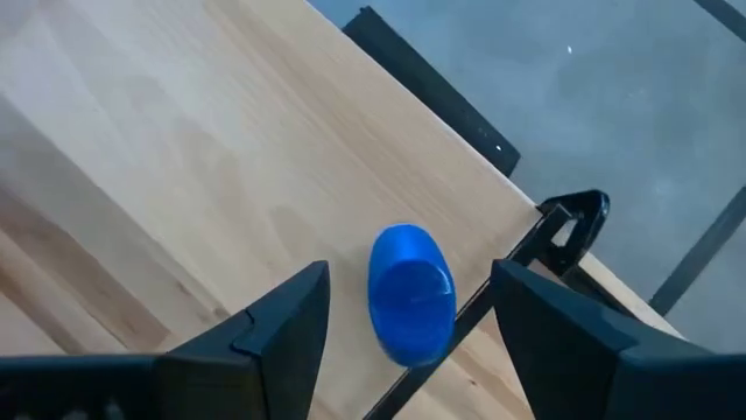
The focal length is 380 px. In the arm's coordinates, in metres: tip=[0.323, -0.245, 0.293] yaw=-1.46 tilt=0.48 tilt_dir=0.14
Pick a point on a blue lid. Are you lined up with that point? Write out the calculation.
Blue lid: pixel (410, 281)
Where the gripper would land: (405, 269)
Gap right in the image: about 0.002 m
Gap up in the image: about -0.005 m
Image right, in the arm's axes = (cos(yaw), sin(yaw)) = (cos(-1.46), sin(-1.46)) = (0.111, -0.994)
Image up, in the arm's axes = (-sin(yaw), cos(yaw)) = (0.994, 0.111)
Move = gap right * image right + gap up * image up = 0.002 * (0.111, -0.994) + (-0.005) * (0.994, 0.111) = (-0.005, -0.003) m
New position = tip + move = (0.323, -0.245) + (-0.005, -0.003) = (0.318, -0.248) m
Length of the move = sqrt((-0.005)^2 + (-0.003)^2) = 0.006 m
Lined up (within 0.02 m)? 0.006 < 0.02, so yes
